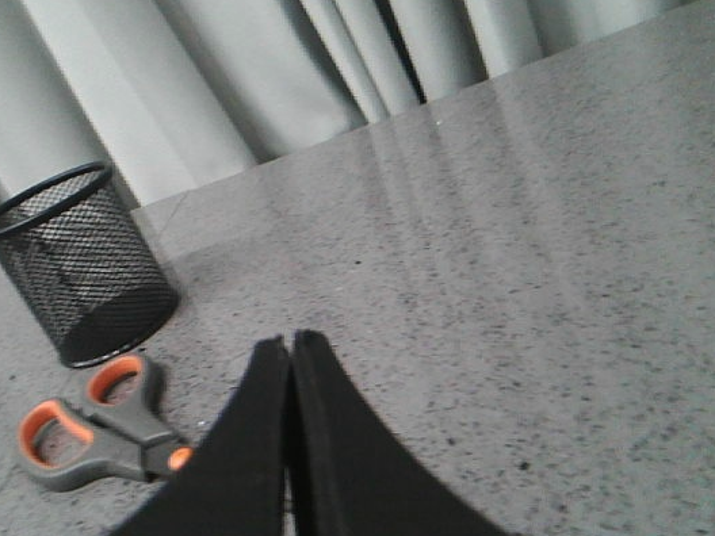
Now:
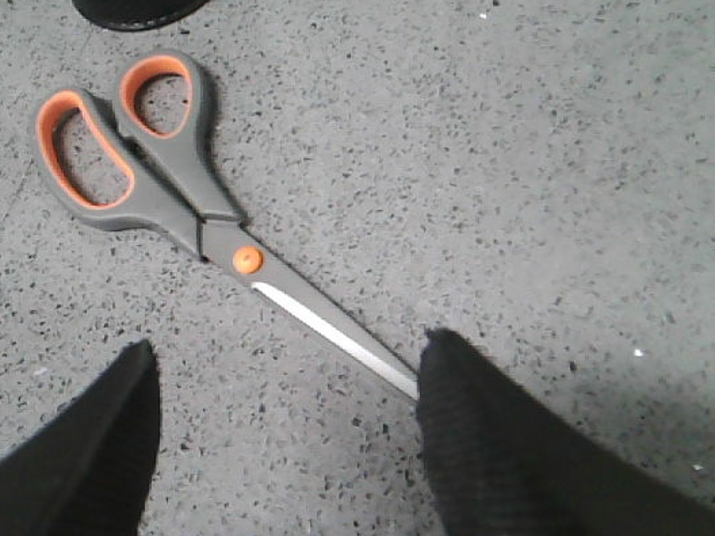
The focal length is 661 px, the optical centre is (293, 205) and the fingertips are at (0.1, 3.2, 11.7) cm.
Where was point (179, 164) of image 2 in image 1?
[127, 415]
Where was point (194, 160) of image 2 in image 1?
[140, 409]
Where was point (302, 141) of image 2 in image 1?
[228, 379]
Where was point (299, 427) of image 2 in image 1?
out of view
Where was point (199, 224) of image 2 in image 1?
[142, 450]
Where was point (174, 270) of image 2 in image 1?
[124, 497]
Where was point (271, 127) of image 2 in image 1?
[205, 379]
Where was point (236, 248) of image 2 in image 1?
[171, 452]
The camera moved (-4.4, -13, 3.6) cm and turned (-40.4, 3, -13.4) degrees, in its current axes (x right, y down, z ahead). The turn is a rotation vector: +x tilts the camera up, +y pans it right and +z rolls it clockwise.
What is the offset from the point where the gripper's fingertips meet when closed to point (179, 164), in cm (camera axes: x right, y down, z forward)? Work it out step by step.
Same point in image 1: (127, 415)
Lens distortion: small
With the camera's turn undone = (127, 415) rotated by (40.4, -3, 13.4) degrees = (90, -123)
Shift in y = -123 - 164 = -287 px
Pixels from centre = -123 - 205 = -328 px
Depth = (focal length * move down - pixels from centre * move ahead) / shift = (661 * (-13) - (-328) * 3.6) / (-287) = (-8593 - (-1180.8)) / (-287) = -7412.2 / (-287) = 25.8 cm
Right of the camera = (x - centre x) * depth / focal length = (179 - 293) * 25.8 / 661 = -4.4 cm
Down from the camera = (y - centre y) * depth / focal length = (164 - 205) * 25.8 / 661 = -1.6 cm
Offset = (right, down, depth) - fingertips = (-4.4, -1.6, 25.8) - (0.1, 3.2, 11.7) = (-4.5, -4.8, 14.1) cm
Between the fingers? no
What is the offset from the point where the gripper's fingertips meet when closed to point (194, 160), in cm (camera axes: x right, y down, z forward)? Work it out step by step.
Same point in image 1: (140, 409)
Lens distortion: small
With the camera's turn undone = (140, 409) rotated by (40.4, -3, 13.4) degrees = (104, -126)
Shift in y = -126 - 160 = -286 px
Pixels from centre = -126 - 205 = -331 px
Depth = (focal length * move down - pixels from centre * move ahead) / shift = (661 * (-13) - (-331) * 3.6) / (-286) = (-8593 - (-1191.6)) / (-286) = -7401.4 / (-286) = 25.9 cm
Right of the camera = (x - centre x) * depth / focal length = (194 - 293) * 25.9 / 661 = -3.9 cm
Down from the camera = (y - centre y) * depth / focal length = (160 - 205) * 25.9 / 661 = -1.8 cm
Offset = (right, down, depth) - fingertips = (-3.9, -1.8, 25.9) - (0.1, 3.2, 11.7) = (-4.0, -5.0, 14.2) cm
Between the fingers? no
